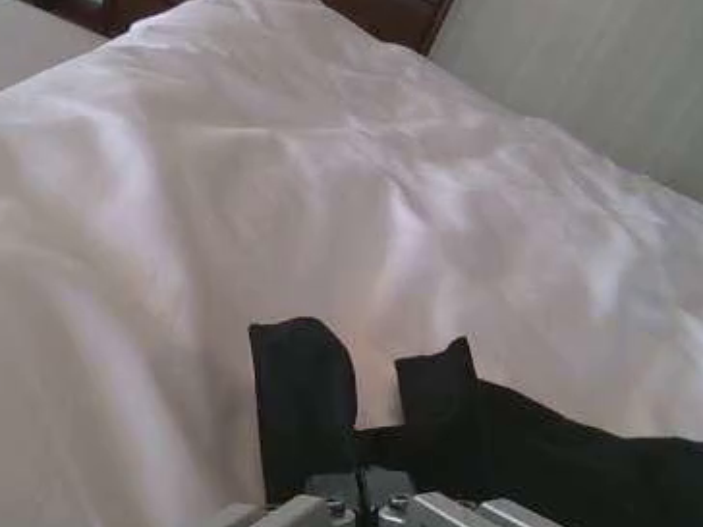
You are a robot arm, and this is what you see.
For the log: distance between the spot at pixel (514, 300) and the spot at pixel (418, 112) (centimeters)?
46.1 cm
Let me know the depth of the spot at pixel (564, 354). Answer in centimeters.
41.5 cm
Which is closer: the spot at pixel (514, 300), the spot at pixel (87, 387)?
The spot at pixel (87, 387)
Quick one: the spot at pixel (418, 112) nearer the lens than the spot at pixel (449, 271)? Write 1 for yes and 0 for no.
0
